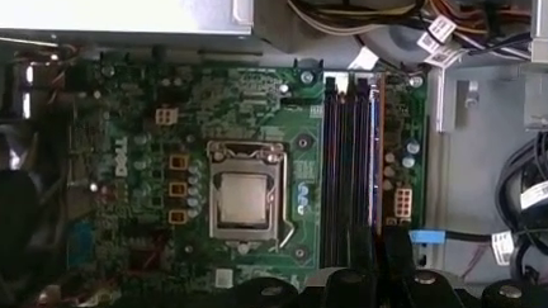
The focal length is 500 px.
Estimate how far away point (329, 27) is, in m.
0.325
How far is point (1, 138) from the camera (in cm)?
23.0
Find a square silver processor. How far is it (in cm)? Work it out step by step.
Location: (246, 171)
Opposite edges: (246, 142), (249, 241)
Apparent span = √((249 - 246)² + (241 - 142)²) = 99 px
Physical span ≈ 6.6 cm
Depth = focal length · physical span / apparent span = 500 · 6.6 / 99 = 33.3 cm
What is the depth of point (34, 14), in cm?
18.8
